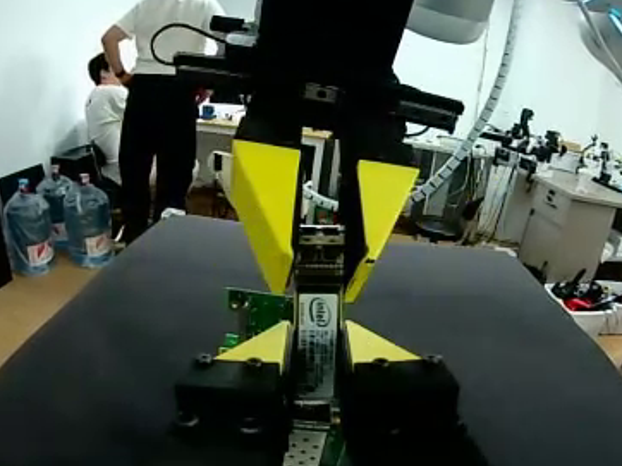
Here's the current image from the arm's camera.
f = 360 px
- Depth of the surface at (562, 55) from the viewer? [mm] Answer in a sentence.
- Along the camera's viewing axis, the surface at (562, 55) is 2381 millimeters out.
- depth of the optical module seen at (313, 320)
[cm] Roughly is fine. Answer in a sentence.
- Looking through the camera, the optical module seen at (313, 320) is about 10 centimeters away.
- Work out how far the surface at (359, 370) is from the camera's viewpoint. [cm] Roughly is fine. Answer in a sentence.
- The camera is separated from the surface at (359, 370) by 8 centimeters.
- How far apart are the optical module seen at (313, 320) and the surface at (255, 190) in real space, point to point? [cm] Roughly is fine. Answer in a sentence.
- In the real scene, the optical module seen at (313, 320) and the surface at (255, 190) are separated by 5 centimeters, point to point.
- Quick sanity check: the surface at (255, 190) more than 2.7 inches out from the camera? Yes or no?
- Yes
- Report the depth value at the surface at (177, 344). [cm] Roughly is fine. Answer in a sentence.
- The z-distance from the camera to the surface at (177, 344) is 35 centimeters.
